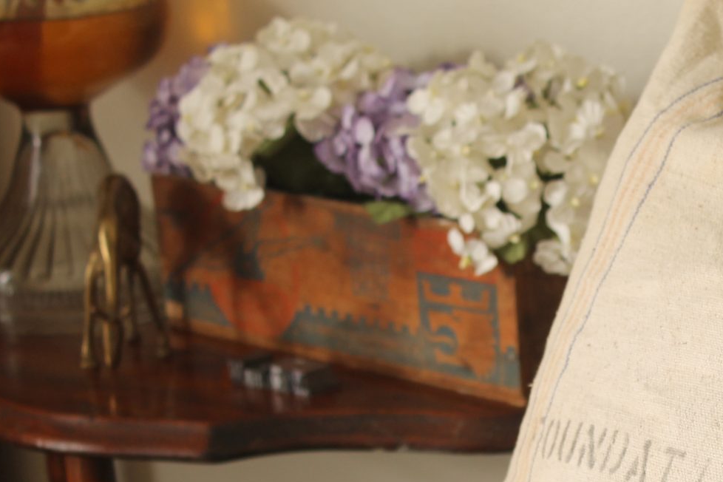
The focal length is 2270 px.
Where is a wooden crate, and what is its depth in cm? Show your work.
Position in the image: (351, 291)
Edge pixels: (160, 239), (545, 339)
Size in pixels = sqrt((545 - 160)**2 + (339 - 239)**2) = 398 px
True size ~ 22.0 cm
Depth = focal length * true size / size in pixels = 2270 * 22.0 / 398 = 125.5 cm
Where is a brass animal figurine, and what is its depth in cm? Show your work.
Position in the image: (117, 280)
Edge pixels: (115, 367), (118, 176)
Size in pixels = sqrt((118 - 115)**2 + (367 - 176)**2) = 191 px
True size ~ 10.6 cm
Depth = focal length * true size / size in pixels = 2270 * 10.6 / 191 = 126.0 cm
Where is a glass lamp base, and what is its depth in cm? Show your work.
Position in the image: (39, 233)
Edge pixels: (6, 330), (85, 106)
Size in pixels = sqrt((85 - 6)**2 + (330 - 106)**2) = 238 px
True size ~ 14.1 cm
Depth = focal length * true size / size in pixels = 2270 * 14.1 / 238 = 134.5 cm
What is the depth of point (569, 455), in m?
0.934
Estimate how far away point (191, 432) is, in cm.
119.3
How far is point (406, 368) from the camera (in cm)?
125.2
